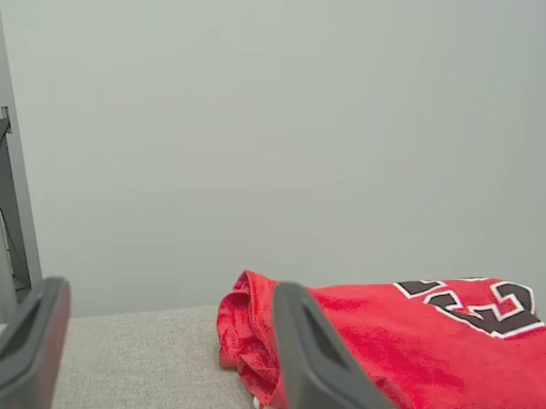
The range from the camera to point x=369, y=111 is 75 centimetres.
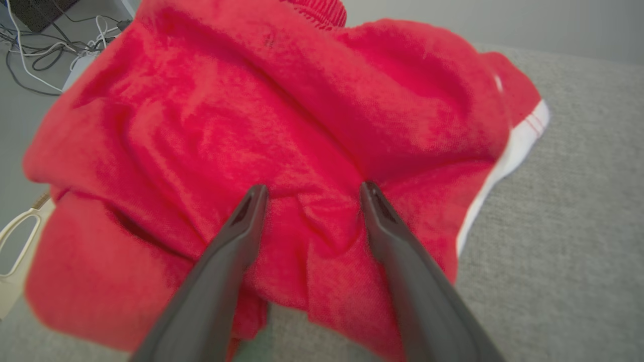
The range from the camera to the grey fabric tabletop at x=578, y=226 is 8 centimetres.
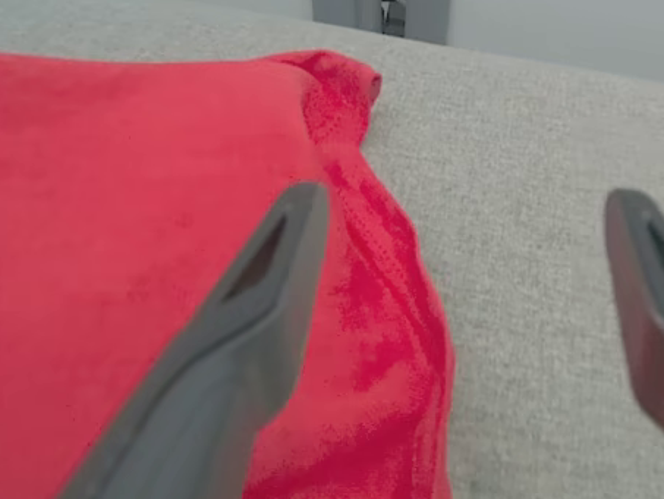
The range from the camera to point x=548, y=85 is 27 centimetres.
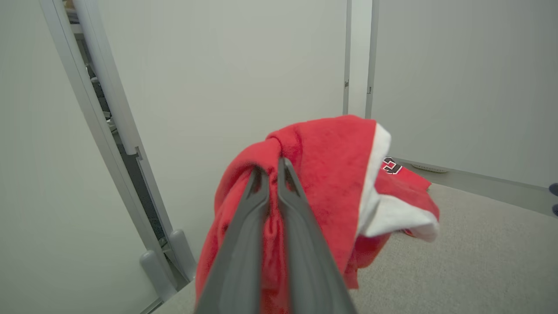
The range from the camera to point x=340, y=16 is 89 centimetres.
